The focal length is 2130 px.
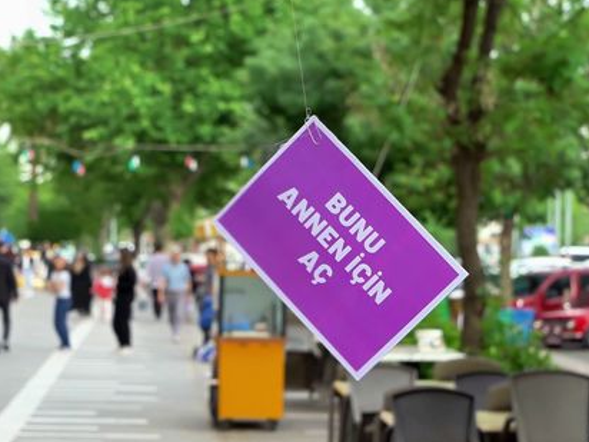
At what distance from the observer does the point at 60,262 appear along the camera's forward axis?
33.1m

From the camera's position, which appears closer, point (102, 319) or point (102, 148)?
point (102, 319)

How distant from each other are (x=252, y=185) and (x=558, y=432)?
7.10 meters

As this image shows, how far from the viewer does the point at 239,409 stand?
21077 mm

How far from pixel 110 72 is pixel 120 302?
1240 inches

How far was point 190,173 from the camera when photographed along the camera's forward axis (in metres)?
69.0

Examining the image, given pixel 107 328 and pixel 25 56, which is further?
pixel 25 56

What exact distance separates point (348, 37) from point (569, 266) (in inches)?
486

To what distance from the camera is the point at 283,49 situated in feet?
146

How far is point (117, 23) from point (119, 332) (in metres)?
31.5

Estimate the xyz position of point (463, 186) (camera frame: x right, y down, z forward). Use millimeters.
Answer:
(1768, -358, 22226)

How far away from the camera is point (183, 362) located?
32376 mm

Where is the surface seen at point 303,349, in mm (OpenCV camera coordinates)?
(109, 1515, 25056)

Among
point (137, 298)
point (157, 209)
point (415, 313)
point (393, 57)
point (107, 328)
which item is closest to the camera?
point (415, 313)

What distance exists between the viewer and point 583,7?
2156 centimetres

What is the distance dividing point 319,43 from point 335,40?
36.2 inches

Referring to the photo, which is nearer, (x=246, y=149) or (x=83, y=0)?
(x=246, y=149)

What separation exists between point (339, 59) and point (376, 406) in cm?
2223

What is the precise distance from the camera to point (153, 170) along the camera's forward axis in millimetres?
67031

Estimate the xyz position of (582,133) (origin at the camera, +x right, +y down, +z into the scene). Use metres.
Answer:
(5.21, -1.58, 38.54)

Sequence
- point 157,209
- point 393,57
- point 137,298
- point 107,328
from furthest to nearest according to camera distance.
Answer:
point 157,209 → point 137,298 → point 107,328 → point 393,57

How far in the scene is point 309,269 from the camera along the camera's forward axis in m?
7.39

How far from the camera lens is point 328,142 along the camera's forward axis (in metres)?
7.48
